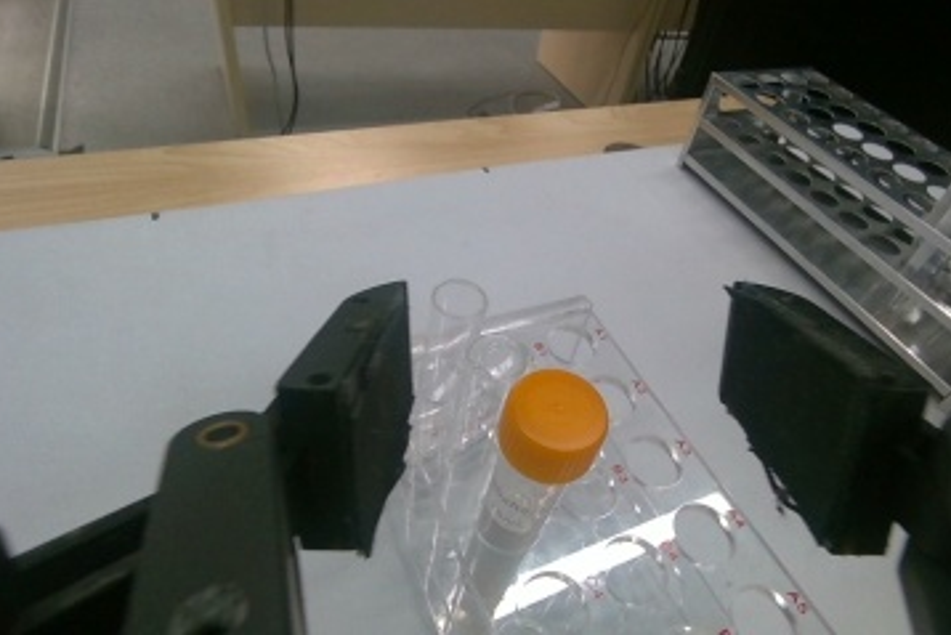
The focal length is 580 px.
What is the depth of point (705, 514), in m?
0.16
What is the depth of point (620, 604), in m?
0.14
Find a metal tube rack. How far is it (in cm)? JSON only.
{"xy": [777, 166], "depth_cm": 37.2}
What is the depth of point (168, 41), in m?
1.91
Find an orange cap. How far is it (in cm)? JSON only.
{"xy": [553, 413], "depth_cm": 11.1}
